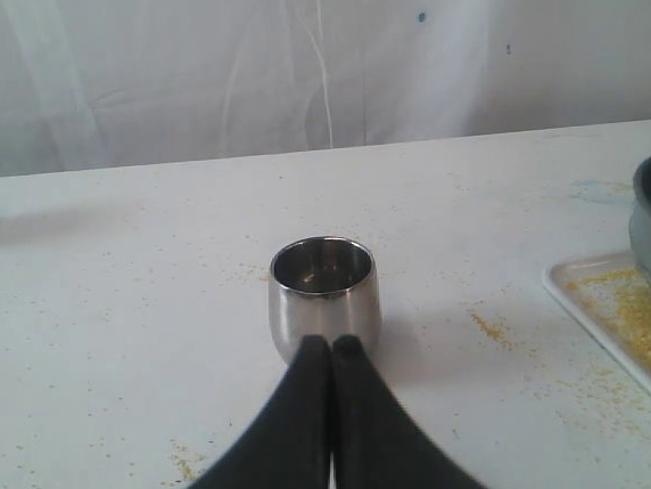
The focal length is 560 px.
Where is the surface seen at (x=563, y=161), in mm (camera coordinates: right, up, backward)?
(273, 95, -644)

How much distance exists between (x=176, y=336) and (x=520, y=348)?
0.245 meters

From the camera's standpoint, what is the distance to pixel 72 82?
728 millimetres

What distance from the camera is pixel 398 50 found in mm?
729

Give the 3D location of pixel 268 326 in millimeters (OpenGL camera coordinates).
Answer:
(-43, -61, -421)

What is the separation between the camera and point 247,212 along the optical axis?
0.587 meters

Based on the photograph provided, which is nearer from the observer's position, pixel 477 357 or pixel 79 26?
pixel 477 357

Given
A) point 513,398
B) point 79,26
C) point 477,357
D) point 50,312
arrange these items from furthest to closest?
point 79,26, point 50,312, point 477,357, point 513,398

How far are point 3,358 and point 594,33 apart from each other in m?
0.746

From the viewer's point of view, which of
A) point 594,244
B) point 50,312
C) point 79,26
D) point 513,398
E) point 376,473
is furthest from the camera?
point 79,26

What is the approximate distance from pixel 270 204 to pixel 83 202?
0.736ft

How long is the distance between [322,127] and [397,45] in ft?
0.480

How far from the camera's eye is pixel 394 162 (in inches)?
26.40

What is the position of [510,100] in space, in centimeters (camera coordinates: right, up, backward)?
(25.2, 19.6, -76.3)

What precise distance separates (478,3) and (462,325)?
1.549ft

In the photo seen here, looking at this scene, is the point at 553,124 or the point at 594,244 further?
the point at 553,124

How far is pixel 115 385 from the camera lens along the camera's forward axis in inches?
14.76

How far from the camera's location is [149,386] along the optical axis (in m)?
0.372

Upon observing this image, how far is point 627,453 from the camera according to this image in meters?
0.310

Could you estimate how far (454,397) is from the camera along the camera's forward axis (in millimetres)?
351

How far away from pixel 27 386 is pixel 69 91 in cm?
48.2

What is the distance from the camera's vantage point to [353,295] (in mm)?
334

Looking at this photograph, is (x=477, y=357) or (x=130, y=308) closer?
(x=477, y=357)
